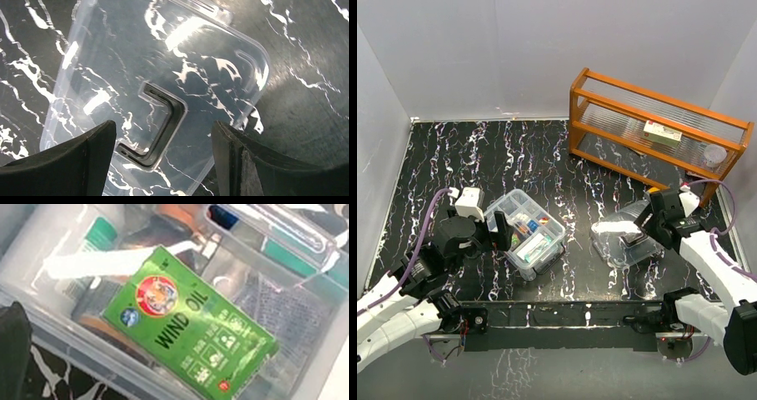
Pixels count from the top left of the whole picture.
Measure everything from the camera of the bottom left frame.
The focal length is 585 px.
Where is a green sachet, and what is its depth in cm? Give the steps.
Position in the image: (189, 330)
Opposite edges: (129, 279), (252, 379)
Size in pixels = sqrt((252 - 129)^2 + (379 - 279)^2) = 159 px
True size ≈ 5.8 cm
Distance = focal length * true size / size in pixels = 585 * 5.8 / 159 = 21.3 cm
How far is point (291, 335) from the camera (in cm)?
23.1
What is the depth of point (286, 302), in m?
0.23
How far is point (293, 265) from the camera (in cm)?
23.0
